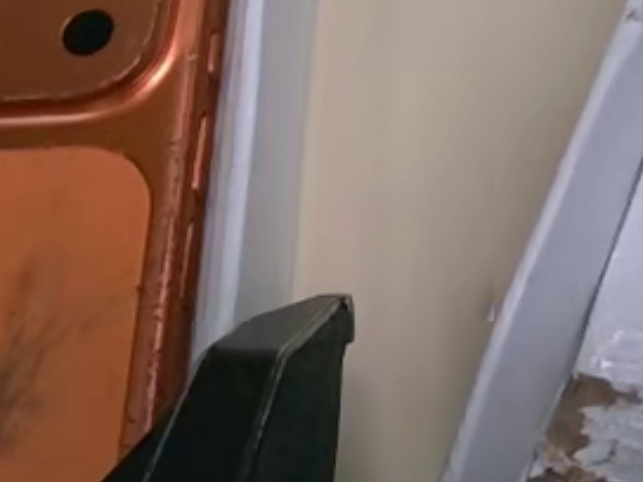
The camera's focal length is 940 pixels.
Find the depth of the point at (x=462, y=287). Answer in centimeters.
12.3
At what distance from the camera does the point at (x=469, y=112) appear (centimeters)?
13.3
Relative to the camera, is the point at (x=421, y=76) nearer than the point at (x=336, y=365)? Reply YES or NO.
NO
